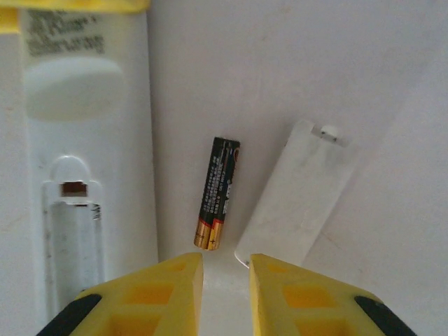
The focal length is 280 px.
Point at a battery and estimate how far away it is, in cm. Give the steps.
Location: (226, 150)
Opposite edges: (205, 249), (227, 140)
Size in the image = sqrt((227 - 205)^2 + (249 - 140)^2) = 111 px
Real size ≈ 4.3 cm
Depth = focal length * real size / size in the image = 280 * 4.3 / 111 = 10.8 cm
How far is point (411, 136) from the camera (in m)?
0.095
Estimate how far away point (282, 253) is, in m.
0.105
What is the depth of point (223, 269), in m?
0.112
